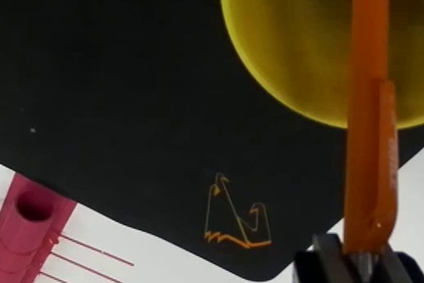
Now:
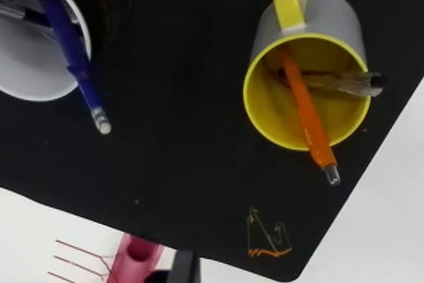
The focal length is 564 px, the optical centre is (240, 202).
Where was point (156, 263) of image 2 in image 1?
[63, 224]
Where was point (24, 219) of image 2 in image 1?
out of view
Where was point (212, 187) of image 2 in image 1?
[158, 131]
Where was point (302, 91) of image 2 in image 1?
out of view
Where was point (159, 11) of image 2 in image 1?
out of view
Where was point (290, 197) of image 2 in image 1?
[283, 169]
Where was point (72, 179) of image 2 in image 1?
out of view
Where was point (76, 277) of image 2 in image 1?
out of view
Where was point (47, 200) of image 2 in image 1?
out of view
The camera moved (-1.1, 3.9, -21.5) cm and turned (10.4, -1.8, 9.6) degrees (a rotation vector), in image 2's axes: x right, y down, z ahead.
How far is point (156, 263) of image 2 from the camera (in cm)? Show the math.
In image 1: (63, 224)
Lens distortion: small
With the camera's turn undone = (63, 224) rotated by (-10.4, 1.8, -9.6) degrees = (92, 356)
Parallax in y = 356 − 263 = 93 px
Pixels from centre = 356 − 202 = 154 px
Depth = (focal length × move down − pixels from centre × move ahead) / parallax = (564 × 3.9 − 154 × (-21.5)) / 93 = (2199.6 − (-3311)) / 93 = 5510.6 / 93 = 59.3 cm
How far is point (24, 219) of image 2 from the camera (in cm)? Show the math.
In image 1: out of view, so can't triangulate
Estimated depth ≈ 59.0 cm
